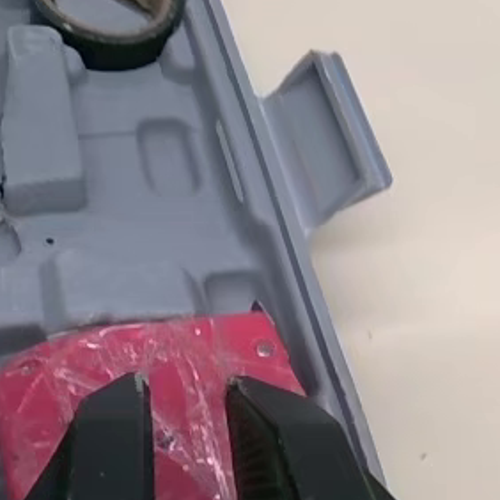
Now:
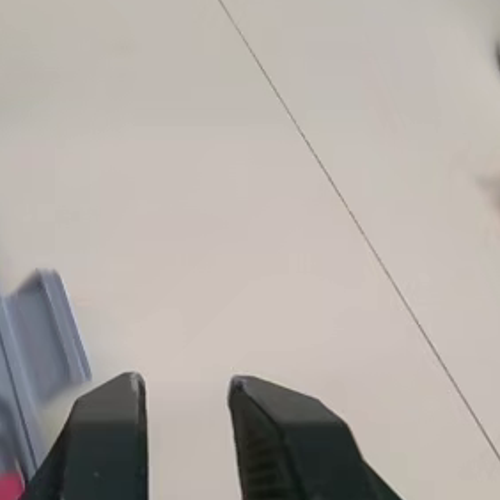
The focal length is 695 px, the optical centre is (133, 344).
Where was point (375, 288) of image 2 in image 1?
out of view
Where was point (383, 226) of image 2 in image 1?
out of view
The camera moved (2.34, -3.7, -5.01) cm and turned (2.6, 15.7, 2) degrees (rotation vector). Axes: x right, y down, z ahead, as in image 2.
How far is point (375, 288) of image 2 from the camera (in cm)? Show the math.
Same point in image 1: out of view, so can't triangulate
Depth ≈ 32.0 cm
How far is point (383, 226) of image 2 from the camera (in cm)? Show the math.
Same point in image 1: out of view, so can't triangulate
Depth ≈ 34.5 cm
